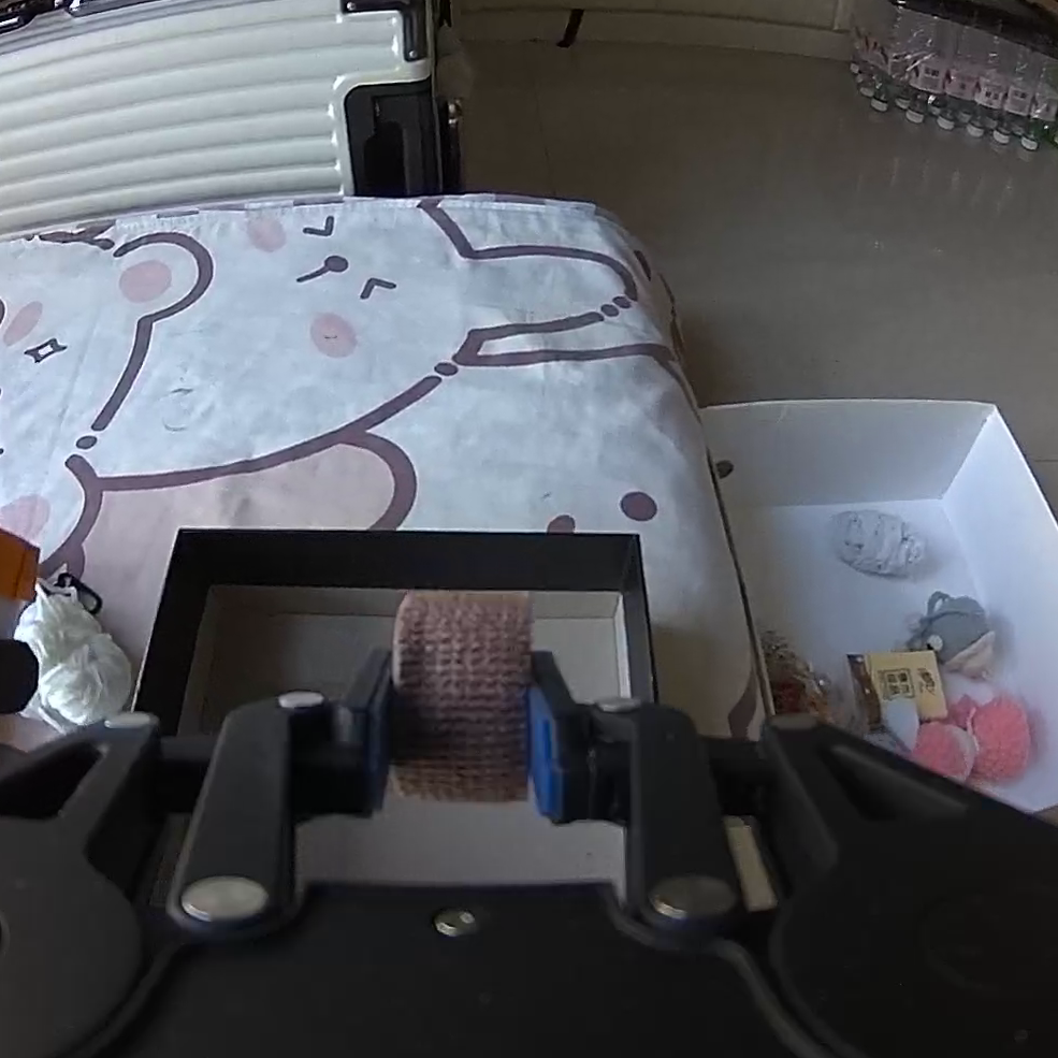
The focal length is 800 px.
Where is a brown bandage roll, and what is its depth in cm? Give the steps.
Position in the image: (463, 646)
Edge pixels: (457, 800), (464, 592)
Size in the image = √((464 − 457)² + (800 − 592)²) = 208 px
Actual size ≈ 3.5 cm
Distance from the camera = focal length × actual size / size in the image = 800 × 3.5 / 208 = 13.5 cm
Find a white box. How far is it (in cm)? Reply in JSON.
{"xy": [946, 466], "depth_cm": 58.2}
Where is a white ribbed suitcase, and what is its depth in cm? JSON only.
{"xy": [273, 69], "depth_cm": 53.5}
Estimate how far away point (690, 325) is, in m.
0.774
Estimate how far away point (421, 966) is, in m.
0.049
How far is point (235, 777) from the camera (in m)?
0.074
